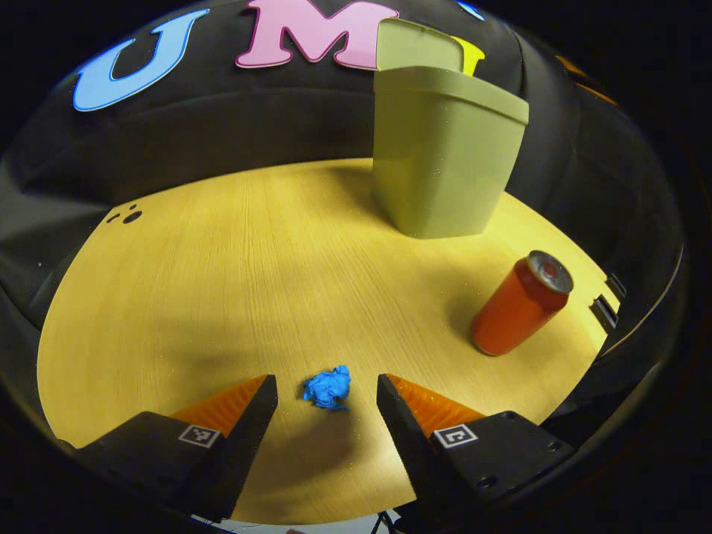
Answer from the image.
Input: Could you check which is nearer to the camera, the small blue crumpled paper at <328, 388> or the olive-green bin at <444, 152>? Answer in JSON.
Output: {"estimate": "small blue crumpled paper"}
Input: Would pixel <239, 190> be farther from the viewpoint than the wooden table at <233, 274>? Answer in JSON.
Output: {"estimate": true}
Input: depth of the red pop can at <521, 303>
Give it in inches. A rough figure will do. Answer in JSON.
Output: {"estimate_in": 6}
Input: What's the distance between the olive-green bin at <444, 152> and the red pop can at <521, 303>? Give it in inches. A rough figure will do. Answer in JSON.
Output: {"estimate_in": 8}
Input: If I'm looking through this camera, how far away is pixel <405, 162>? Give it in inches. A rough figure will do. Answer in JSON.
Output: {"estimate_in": 11}
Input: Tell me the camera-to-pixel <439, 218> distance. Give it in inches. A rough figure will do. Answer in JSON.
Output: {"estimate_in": 12}
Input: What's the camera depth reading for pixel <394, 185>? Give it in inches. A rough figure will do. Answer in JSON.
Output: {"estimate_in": 13}
